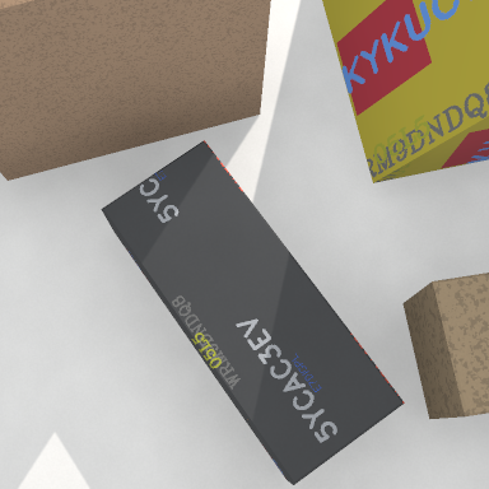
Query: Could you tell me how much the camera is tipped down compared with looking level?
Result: 75 deg
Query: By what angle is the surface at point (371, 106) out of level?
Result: 59 deg
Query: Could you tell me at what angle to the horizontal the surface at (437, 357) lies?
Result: 90 deg
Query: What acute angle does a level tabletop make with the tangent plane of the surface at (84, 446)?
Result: 0 deg
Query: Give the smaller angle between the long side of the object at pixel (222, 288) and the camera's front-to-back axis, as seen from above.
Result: 40 deg
